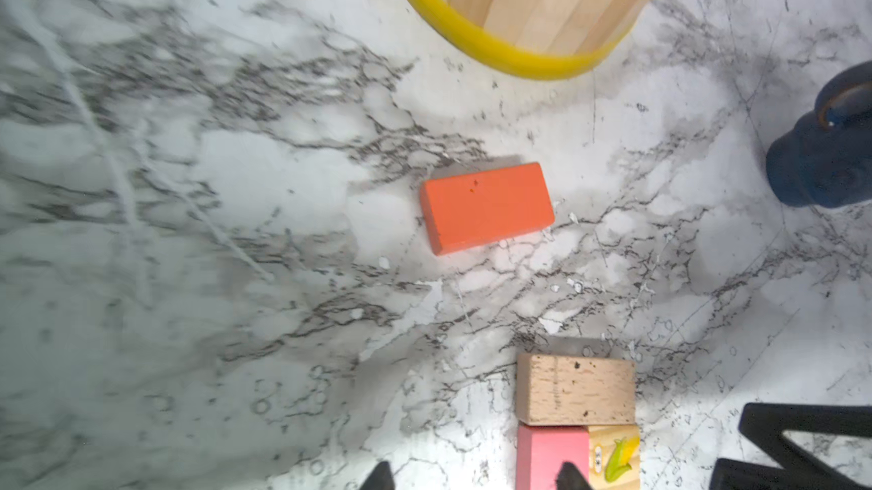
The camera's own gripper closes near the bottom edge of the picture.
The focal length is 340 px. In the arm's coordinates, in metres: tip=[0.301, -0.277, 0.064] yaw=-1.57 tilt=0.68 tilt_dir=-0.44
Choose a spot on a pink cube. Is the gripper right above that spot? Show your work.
Pink cube: pixel (547, 460)
Where the gripper would land: (425, 431)
Offset right in the picture: about 0.052 m
Offset up in the picture: about -0.012 m
Picture right, in the arm's axes = (cos(yaw), sin(yaw)) = (cos(-1.57), sin(-1.57)) = (0.001, -1.000)
Picture up, in the arm's axes = (-sin(yaw), cos(yaw)) = (1.000, 0.001)
Move = offset right * picture right + offset up * picture up = 0.052 * (0.001, -1.000) + (-0.012) * (1.000, 0.001) = (-0.012, -0.052) m
Goal = tip + move = (0.301, -0.277) + (-0.012, -0.052) = (0.289, -0.329) m
Length of the move = sqrt((-0.012)^2 + (-0.052)^2) = 0.053 m
Lined up (within 0.02 m)? 0.053 >= 0.02, so no
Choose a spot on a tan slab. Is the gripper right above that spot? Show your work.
Tan slab: pixel (576, 392)
Where the gripper would land: (425, 431)
Offset right in the picture: about 0.068 m
Offset up in the picture: about 0.015 m
Picture right, in the arm's axes = (cos(yaw), sin(yaw)) = (cos(-1.57), sin(-1.57)) = (0.001, -1.000)
Picture up, in the arm's axes = (-sin(yaw), cos(yaw)) = (1.000, 0.001)
Move = offset right * picture right + offset up * picture up = 0.068 * (0.001, -1.000) + 0.015 * (1.000, 0.001) = (0.015, -0.068) m
Goal = tip + move = (0.301, -0.277) + (0.015, -0.068) = (0.316, -0.345) m
Length of the move = sqrt(0.015^2 + (-0.068)^2) = 0.070 m
Lined up (within 0.02 m)? 0.070 >= 0.02, so no
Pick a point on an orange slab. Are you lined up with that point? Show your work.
Orange slab: pixel (487, 208)
Where the gripper would land: (425, 431)
Offset right in the picture: about 0.024 m
Offset up in the picture: about 0.093 m
Picture right, in the arm's axes = (cos(yaw), sin(yaw)) = (cos(-1.57), sin(-1.57)) = (0.001, -1.000)
Picture up, in the arm's axes = (-sin(yaw), cos(yaw)) = (1.000, 0.001)
Move = offset right * picture right + offset up * picture up = 0.024 * (0.001, -1.000) + 0.093 * (1.000, 0.001) = (0.093, -0.024) m
Goal = tip + move = (0.301, -0.277) + (0.093, -0.024) = (0.394, -0.301) m
Length of the move = sqrt(0.093^2 + (-0.024)^2) = 0.096 m
Lined up (within 0.02 m)? 0.096 >= 0.02, so no
